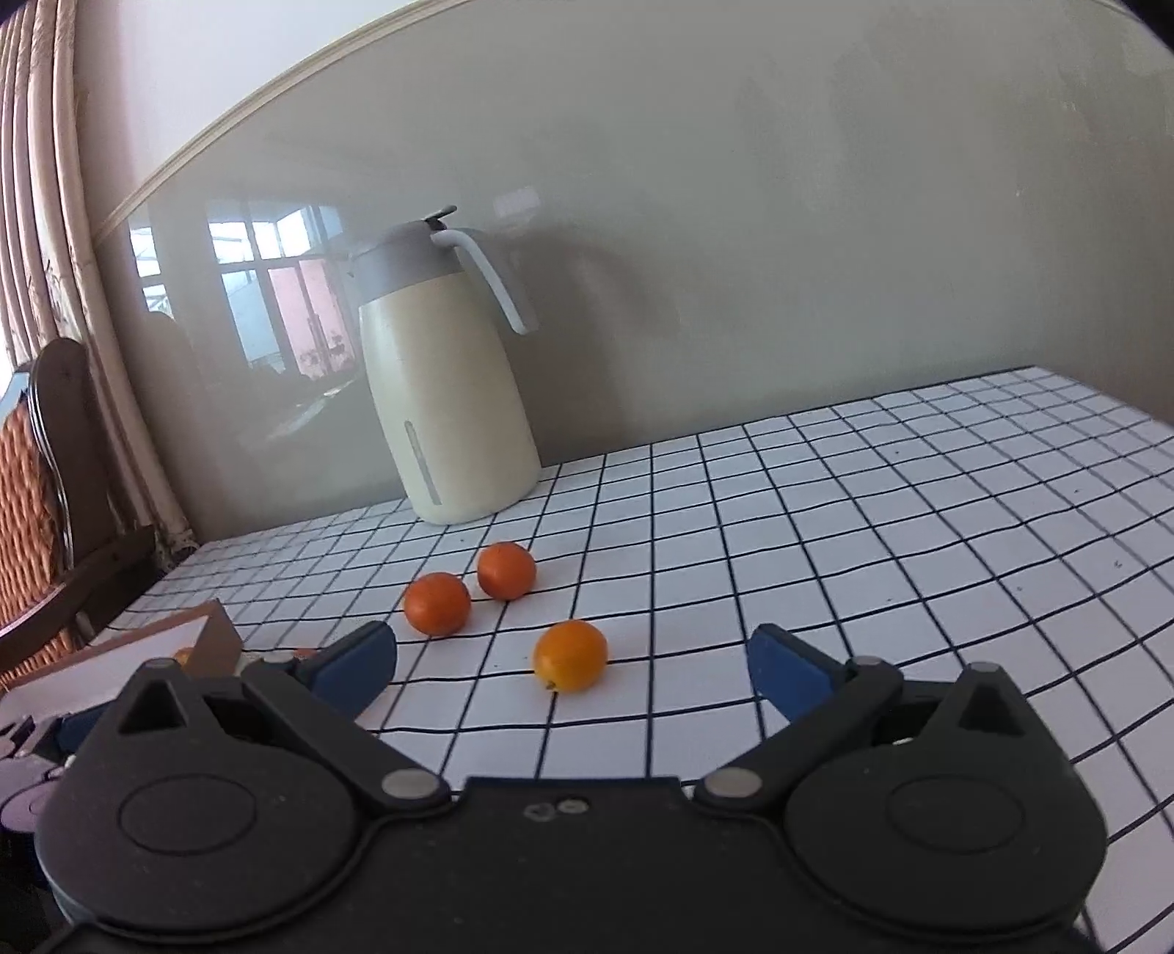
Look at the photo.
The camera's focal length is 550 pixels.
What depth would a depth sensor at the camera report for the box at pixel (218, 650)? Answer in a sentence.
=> It's about 326 mm away.
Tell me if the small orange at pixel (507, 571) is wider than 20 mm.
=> Yes
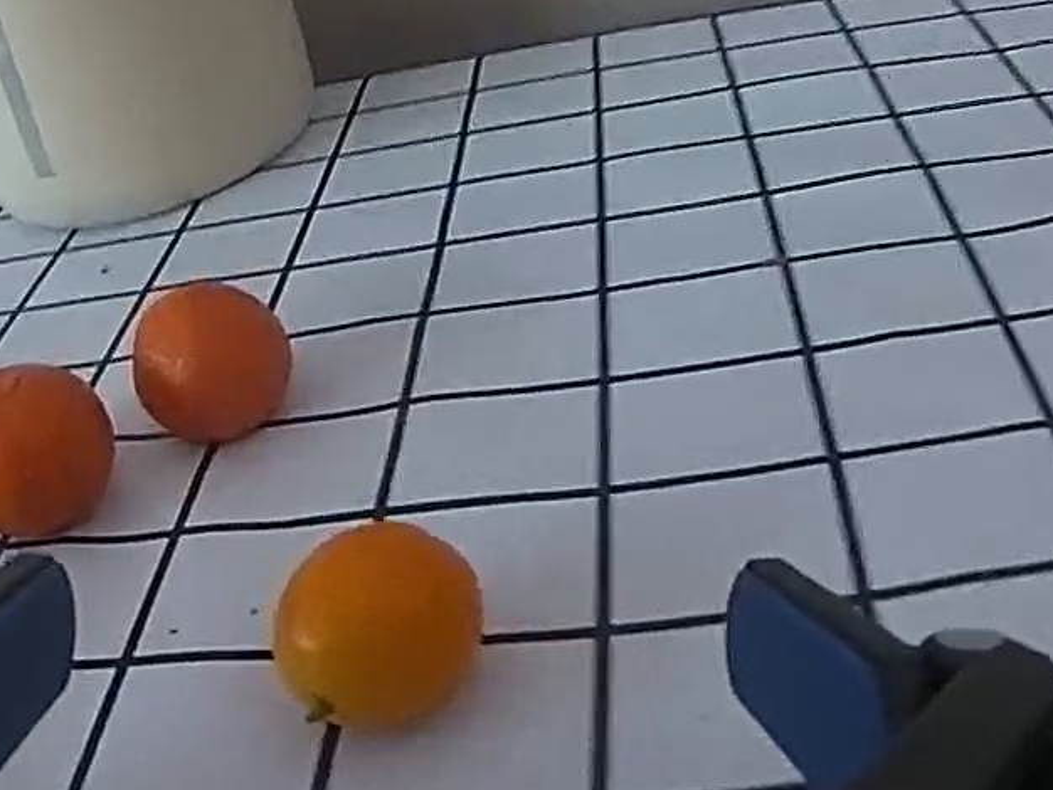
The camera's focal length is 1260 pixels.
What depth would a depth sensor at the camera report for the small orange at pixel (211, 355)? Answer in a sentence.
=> It's about 286 mm away.
